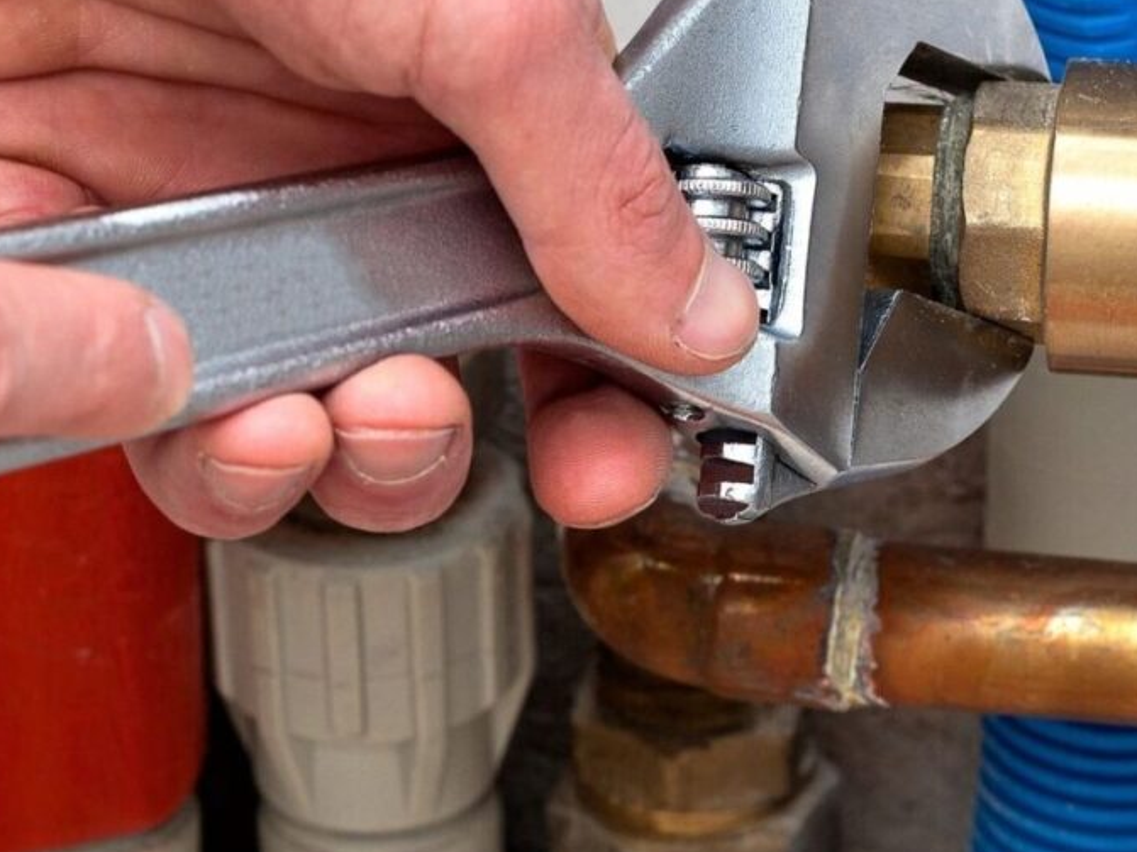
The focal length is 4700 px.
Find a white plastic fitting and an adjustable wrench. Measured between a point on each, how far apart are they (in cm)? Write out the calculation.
White plastic fitting: at (380, 658), depth ≈ 70.3 cm
Adjustable wrench: at (739, 154), depth ≈ 57.3 cm
Difference in the image plane ≈ 8.5 cm
Depth difference = 70.3 − 57.3 = 13.0 cm
Straight-line distance = √(difference in the image plane² + depth difference²) = √(8.5² + 13.0²) = 15.5 cm
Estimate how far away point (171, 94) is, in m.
0.62
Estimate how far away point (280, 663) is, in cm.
70.8
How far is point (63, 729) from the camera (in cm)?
70.6
